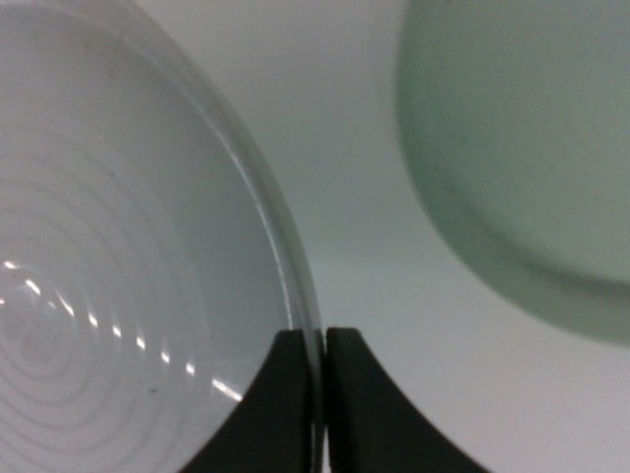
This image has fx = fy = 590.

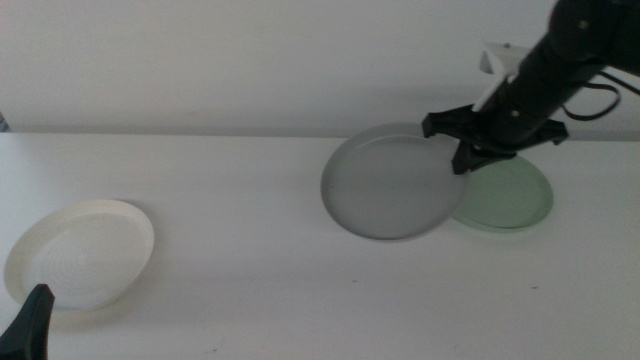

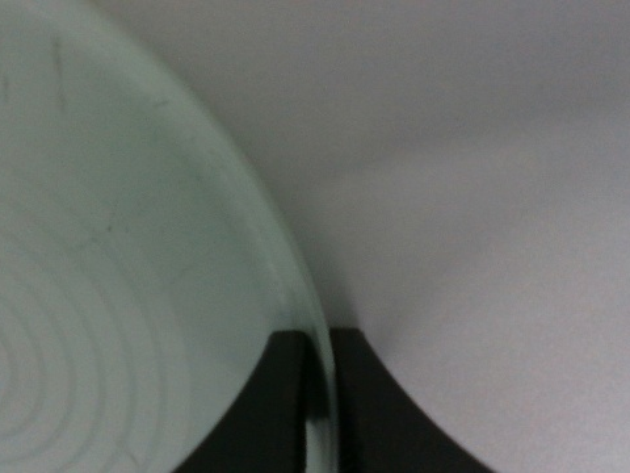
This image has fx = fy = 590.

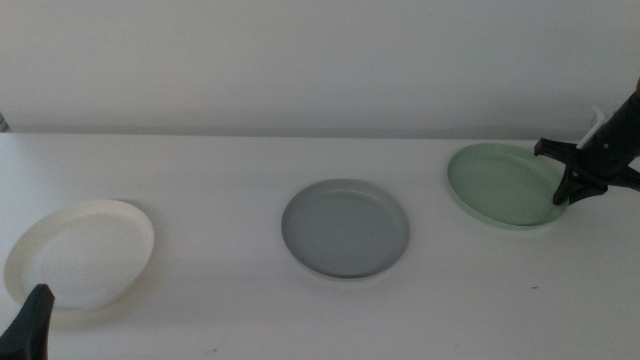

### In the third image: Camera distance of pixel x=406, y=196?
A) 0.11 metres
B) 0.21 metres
A) 0.11 metres

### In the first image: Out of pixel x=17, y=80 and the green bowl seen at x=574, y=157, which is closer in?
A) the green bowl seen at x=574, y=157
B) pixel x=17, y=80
B) pixel x=17, y=80

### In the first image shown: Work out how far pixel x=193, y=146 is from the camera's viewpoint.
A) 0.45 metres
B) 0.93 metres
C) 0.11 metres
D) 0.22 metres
C) 0.11 metres

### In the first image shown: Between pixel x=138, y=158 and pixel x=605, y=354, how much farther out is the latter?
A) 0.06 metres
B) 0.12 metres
B) 0.12 metres

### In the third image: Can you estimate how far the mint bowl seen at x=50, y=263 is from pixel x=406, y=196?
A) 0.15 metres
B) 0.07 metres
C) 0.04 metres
B) 0.07 metres

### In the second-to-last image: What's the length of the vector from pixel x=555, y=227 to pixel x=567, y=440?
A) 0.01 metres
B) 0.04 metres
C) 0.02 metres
B) 0.04 metres

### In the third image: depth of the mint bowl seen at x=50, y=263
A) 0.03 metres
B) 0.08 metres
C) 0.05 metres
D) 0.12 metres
D) 0.12 metres

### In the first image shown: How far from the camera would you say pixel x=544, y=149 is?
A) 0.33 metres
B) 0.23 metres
B) 0.23 metres

